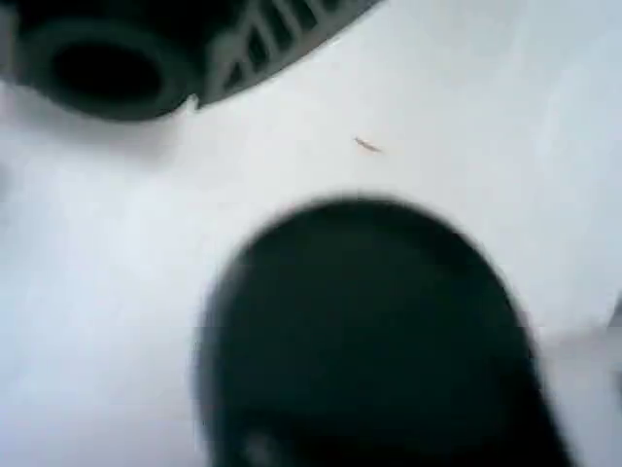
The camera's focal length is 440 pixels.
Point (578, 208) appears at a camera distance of 21.1 centimetres.
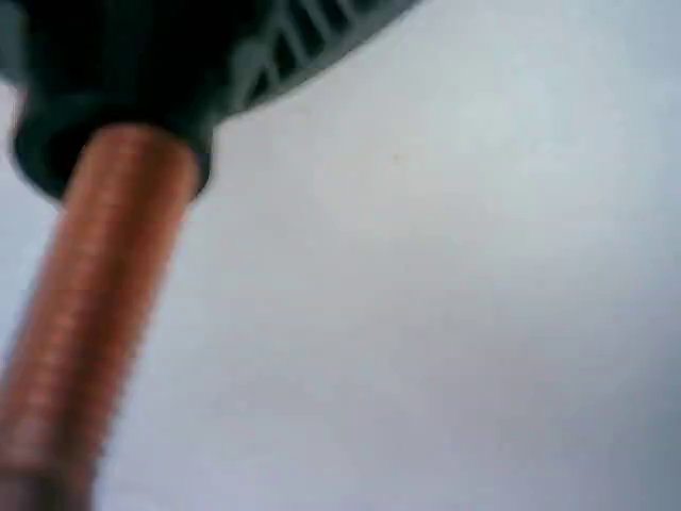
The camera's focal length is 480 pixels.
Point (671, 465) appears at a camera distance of 19.1 centimetres.
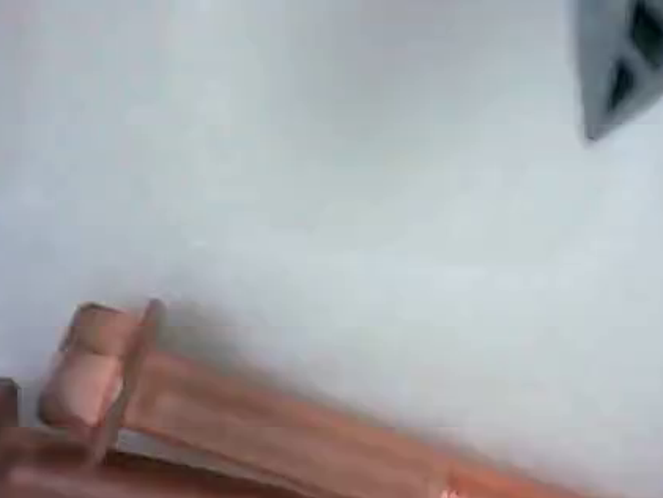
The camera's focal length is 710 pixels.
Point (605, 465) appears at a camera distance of 15.5 centimetres.
